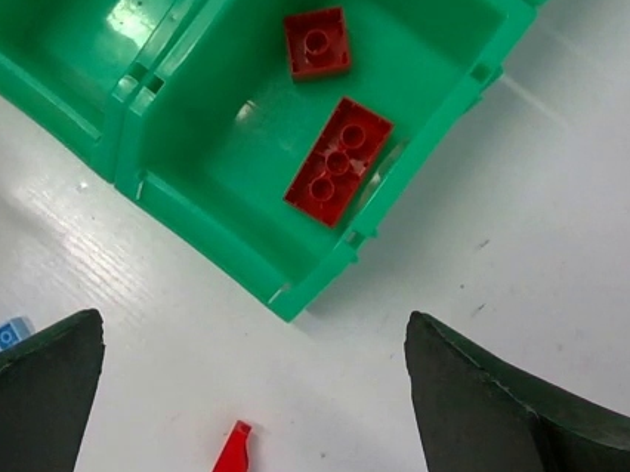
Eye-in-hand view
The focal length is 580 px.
Would you say pixel (163, 74) or pixel (252, 339) is farther from the camera? pixel (252, 339)
distance from camera to pixel (405, 6)? around 0.310 metres
i need the depth for pixel (383, 110) around 0.331 metres
What is the distance between the camera and pixel (235, 74)? around 0.311 metres
